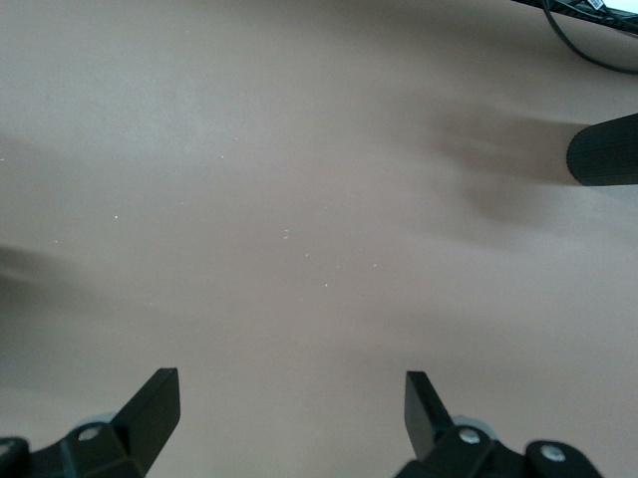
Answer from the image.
Give the depth of the spot at pixel [501, 168] relative to the camera. Report lengths in centimeters.

60.6 centimetres.

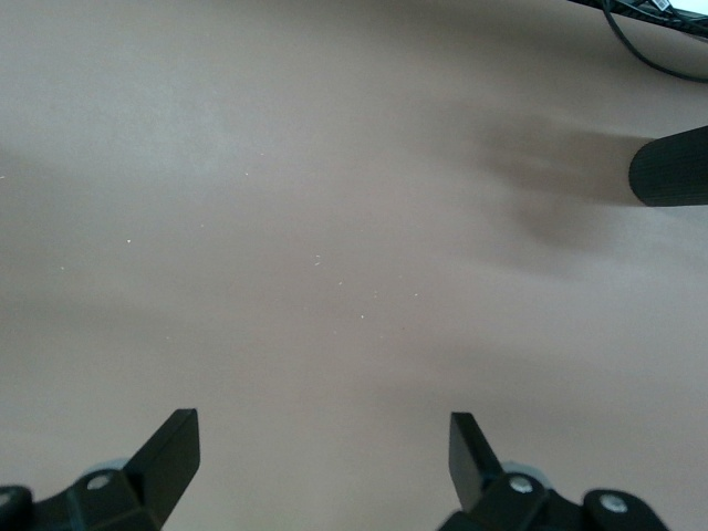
Give the depth of the spot at pixel [485, 145] relative to the camera. Report lengths in centimeters.

59.6 centimetres.

